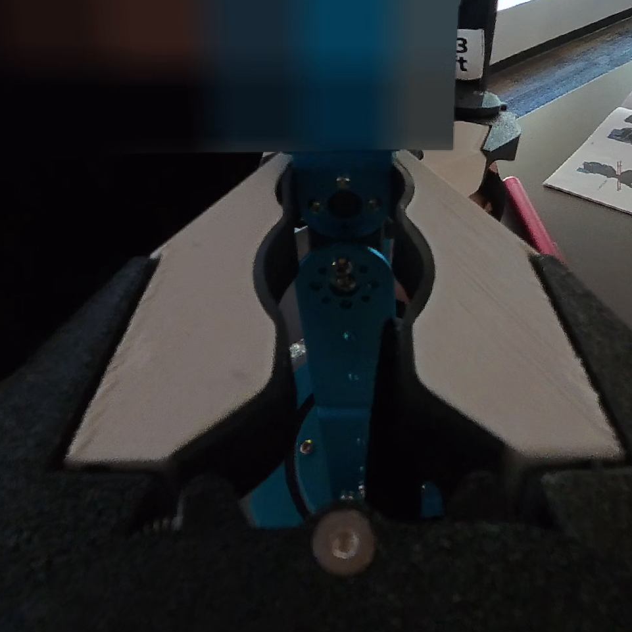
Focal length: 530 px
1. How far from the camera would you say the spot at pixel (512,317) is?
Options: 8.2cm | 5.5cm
8.2cm
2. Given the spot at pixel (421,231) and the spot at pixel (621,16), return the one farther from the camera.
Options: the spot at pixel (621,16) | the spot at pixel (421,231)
the spot at pixel (621,16)
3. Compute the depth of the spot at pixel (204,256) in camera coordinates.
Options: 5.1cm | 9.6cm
9.6cm
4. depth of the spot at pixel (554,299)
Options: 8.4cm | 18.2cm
8.4cm
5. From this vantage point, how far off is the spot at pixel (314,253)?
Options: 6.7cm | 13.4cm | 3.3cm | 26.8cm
13.4cm
